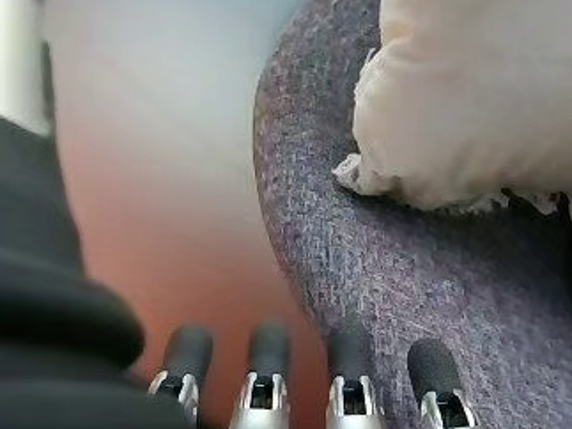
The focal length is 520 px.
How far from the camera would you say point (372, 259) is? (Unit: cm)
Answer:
Point (372, 259) sits about 31.3 cm away.
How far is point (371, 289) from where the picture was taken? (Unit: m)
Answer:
0.296 m or so.
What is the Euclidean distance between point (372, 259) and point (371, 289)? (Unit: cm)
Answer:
Somewhere around 2.4 cm.
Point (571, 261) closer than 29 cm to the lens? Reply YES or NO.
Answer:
NO
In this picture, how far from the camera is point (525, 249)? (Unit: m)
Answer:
0.404 m from the camera.
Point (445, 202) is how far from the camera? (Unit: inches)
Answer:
The camera is 14.4 in from point (445, 202).
